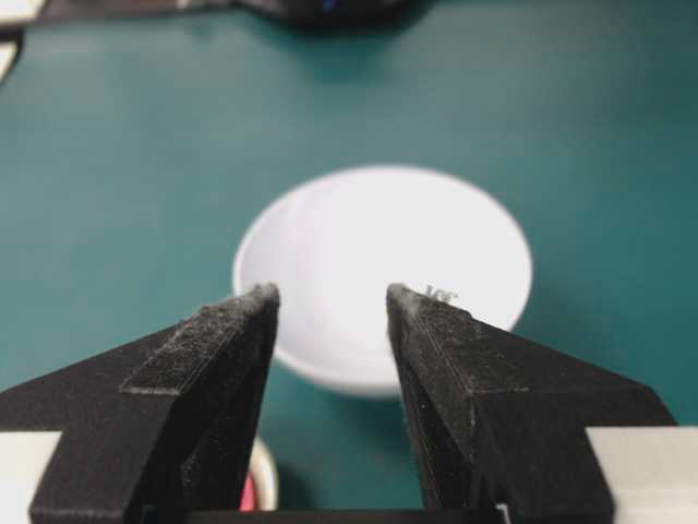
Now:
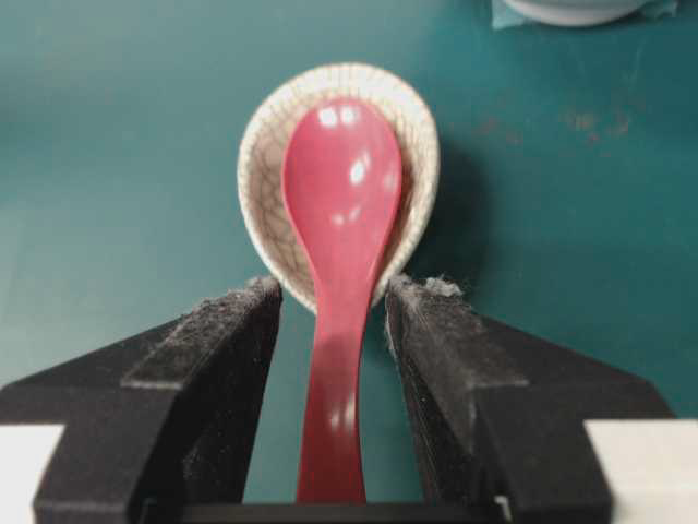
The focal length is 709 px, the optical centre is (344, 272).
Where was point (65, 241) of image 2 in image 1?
out of view
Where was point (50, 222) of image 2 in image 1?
out of view
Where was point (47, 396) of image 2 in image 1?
on the gripper
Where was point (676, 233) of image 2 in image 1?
out of view
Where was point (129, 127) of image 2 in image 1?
hidden
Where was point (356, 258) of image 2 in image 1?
out of view
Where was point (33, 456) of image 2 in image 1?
on the gripper
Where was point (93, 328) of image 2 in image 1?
out of view
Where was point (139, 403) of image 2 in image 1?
on the gripper
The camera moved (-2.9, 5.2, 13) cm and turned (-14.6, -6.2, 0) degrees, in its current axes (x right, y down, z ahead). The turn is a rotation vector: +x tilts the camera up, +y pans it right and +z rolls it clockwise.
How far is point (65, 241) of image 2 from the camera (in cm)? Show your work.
In image 1: out of view, so can't triangulate
Depth by eye ≈ 24.4 cm
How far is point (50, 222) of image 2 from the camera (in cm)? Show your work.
In image 1: out of view, so can't triangulate
Depth by eye ≈ 24.9 cm
